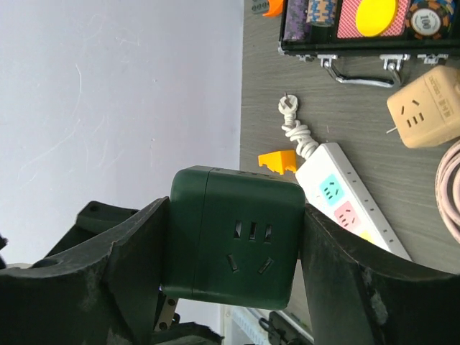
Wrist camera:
Question: Moving the plug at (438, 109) only sideways to close the gap with the dark green cube at (237, 208), does it go left or right?
Answer: Left.

Question: In this frame rotated by 180 degrees, is the plug to the left or right of the dark green cube at (237, 208)?
Answer: Left.

Question: With a depth crop keeping only points farther than some threshold, which of the dark green cube at (237, 208) or the plug could be kept while the other is removed?
Answer: The plug.

Question: Sweeping a ruler's edge bottom-to-top across the picture, which object does it meet first, the dark green cube at (237, 208) or the plug?
Answer: The dark green cube.

